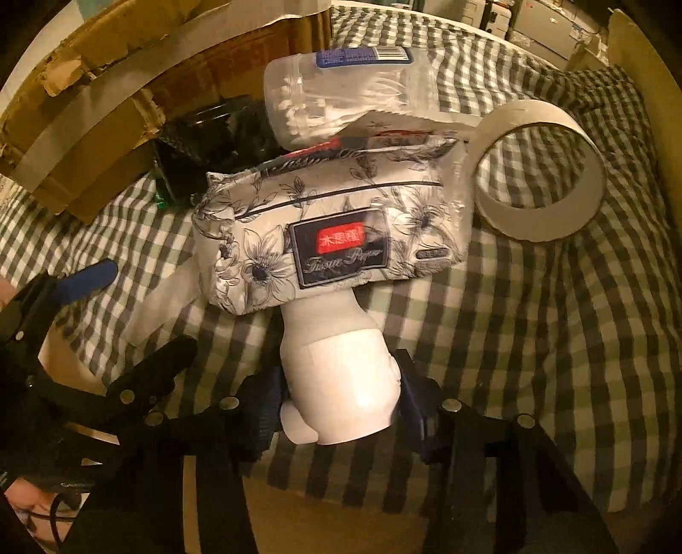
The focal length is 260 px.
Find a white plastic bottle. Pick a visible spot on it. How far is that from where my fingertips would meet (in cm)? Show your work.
Where the fingertips would meet: pixel (342, 359), depth ~ 12.9 cm
White plastic bottle: pixel (341, 375), depth ~ 8.1 cm
Forward = object depth - fingertip depth = 8.1 - 12.9 = -4.8 cm
Right of the fingertips ~ -0.1 cm
Down from the fingertips ~ -0.8 cm
Distance = sqrt(forward**2 + right**2 + down**2) = sqrt((-4.8)**2 + (-0.1)**2 + (-0.8)**2) = 4.9 cm
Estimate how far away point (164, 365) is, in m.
0.089
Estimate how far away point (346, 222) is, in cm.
9.4
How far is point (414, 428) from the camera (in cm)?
7.1
